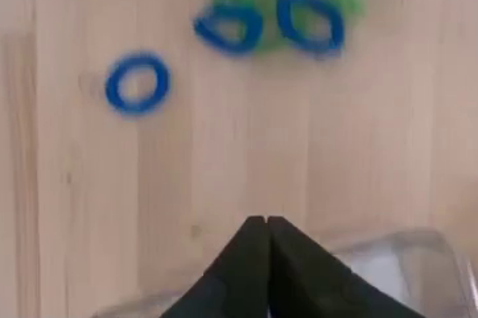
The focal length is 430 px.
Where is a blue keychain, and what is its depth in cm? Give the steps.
Pixel: (137, 61)
Edges: (106, 84), (169, 84)
Size in pixels = 169 - 106 = 63 px
Physical size ≈ 5.5 cm
Depth = focal length * physical size / size in pixels = 430 * 5.5 / 63 = 37.5 cm
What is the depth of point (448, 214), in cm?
32.6
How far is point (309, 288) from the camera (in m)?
0.070
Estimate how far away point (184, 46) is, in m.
0.351
